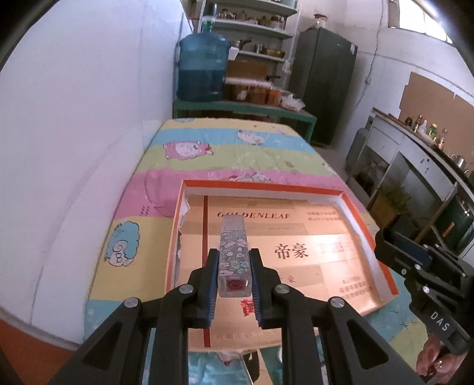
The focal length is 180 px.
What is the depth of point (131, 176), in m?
0.323
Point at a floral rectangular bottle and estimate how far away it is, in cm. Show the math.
Location: (233, 255)
Opposite edges: (219, 256), (249, 256)
Span in the image = 249 - 219 = 30 px
Physical span ≈ 1.8 cm
Distance = focal length · physical span / span in the image = 180 · 1.8 / 30 = 10.8 cm
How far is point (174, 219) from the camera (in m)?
0.210
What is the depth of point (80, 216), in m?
0.159
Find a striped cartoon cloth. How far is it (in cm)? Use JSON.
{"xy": [237, 154], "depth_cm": 42.0}
